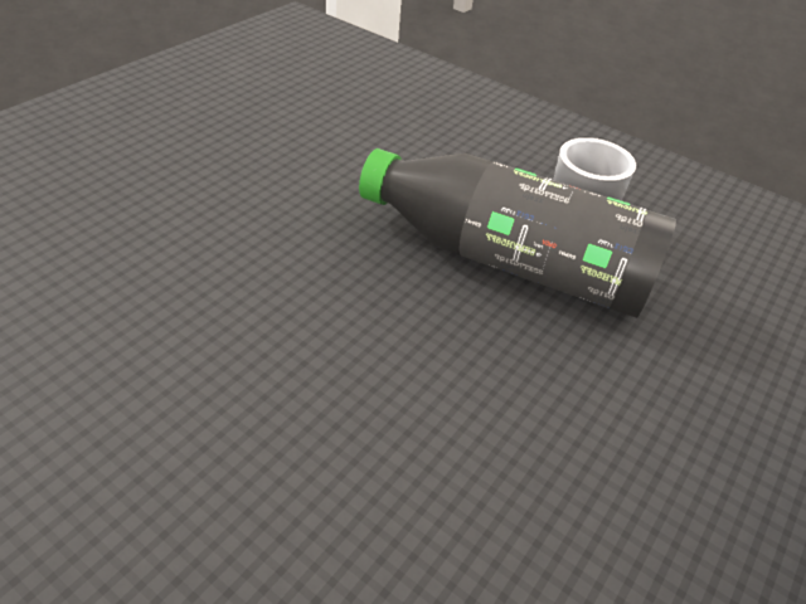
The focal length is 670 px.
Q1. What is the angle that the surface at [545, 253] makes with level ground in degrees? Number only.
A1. 75

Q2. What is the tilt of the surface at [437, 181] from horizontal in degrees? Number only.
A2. 43

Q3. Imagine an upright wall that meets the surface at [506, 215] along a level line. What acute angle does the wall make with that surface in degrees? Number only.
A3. 40

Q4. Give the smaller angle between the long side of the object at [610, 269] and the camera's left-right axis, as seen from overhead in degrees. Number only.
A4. 25

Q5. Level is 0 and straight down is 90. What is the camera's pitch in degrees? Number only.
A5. 44

